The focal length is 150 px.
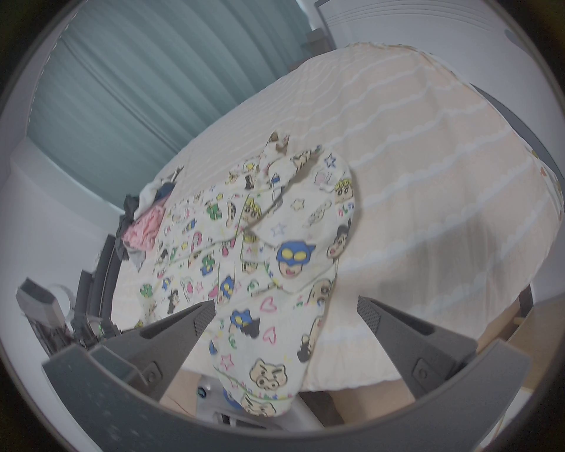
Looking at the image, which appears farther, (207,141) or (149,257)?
(207,141)

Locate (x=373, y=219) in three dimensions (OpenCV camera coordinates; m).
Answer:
(0.120, -0.008, 0.182)

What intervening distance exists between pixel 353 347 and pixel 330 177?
0.243 metres

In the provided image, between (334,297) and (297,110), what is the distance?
50.7 centimetres

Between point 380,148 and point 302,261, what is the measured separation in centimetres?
22.0

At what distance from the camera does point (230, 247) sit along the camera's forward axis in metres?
0.270

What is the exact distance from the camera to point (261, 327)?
0.176 m

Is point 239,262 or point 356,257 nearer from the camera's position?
point 356,257

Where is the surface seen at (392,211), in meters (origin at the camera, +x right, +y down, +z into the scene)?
(0.142, -0.019, 0.171)

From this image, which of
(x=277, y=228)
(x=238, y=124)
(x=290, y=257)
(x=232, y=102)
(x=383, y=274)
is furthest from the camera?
(x=232, y=102)

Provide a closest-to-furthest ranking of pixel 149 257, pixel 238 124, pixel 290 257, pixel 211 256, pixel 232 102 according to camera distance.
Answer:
1. pixel 290 257
2. pixel 211 256
3. pixel 149 257
4. pixel 238 124
5. pixel 232 102

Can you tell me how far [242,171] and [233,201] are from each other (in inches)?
3.28

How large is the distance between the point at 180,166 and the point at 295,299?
0.963 metres

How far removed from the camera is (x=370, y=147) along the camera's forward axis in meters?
0.220

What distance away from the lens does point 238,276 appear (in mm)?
235

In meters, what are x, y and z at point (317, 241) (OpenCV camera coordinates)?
(0.048, 0.021, 0.205)

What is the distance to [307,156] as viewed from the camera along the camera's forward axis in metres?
0.257

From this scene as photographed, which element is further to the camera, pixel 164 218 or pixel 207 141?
pixel 207 141

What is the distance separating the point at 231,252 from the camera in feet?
0.871

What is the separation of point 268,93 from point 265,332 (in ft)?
3.576

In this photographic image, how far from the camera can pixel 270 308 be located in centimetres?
18.5

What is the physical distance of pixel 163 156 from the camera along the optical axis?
4.483ft

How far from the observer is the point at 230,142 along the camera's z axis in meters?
0.560
